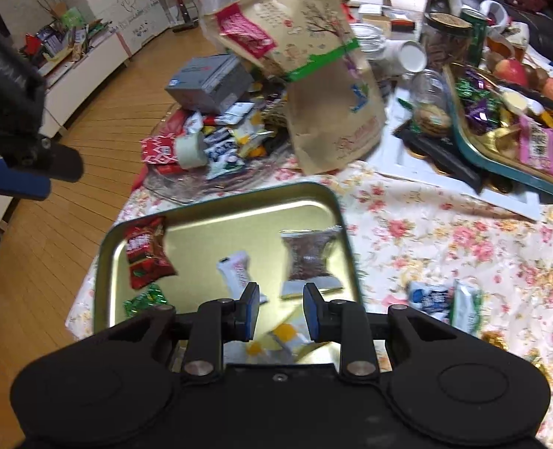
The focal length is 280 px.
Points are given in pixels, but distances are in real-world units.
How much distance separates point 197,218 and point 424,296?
0.874 feet

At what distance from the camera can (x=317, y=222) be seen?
30.2cm

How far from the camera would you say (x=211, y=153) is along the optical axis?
0.353 m

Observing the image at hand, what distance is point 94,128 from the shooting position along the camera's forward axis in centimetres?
117.7

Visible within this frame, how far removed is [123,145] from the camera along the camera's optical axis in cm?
100.1

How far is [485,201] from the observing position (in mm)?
250

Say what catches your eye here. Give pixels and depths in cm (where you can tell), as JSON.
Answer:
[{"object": "gold metal tray", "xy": [208, 222], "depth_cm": 32.9}, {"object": "green candy", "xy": [143, 303]}, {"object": "white hawthorn strip", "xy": [235, 272], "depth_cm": 28.1}, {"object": "red snack packet", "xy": [145, 252], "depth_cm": 29.1}]

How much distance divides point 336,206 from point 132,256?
0.241 meters

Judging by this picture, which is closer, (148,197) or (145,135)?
(148,197)

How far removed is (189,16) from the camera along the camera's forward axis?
1682 millimetres

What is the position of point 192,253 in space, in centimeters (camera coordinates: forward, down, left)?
(31.5, 3.4, 9.9)

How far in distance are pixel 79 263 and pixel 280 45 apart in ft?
2.935

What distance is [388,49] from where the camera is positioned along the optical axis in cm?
31.7

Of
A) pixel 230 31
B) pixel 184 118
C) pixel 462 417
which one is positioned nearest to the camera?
pixel 462 417

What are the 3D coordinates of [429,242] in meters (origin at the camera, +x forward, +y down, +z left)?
(0.263, 0.019, -0.163)

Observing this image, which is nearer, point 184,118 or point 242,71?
point 242,71

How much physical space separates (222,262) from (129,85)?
1574 mm

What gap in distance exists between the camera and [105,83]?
1472 mm
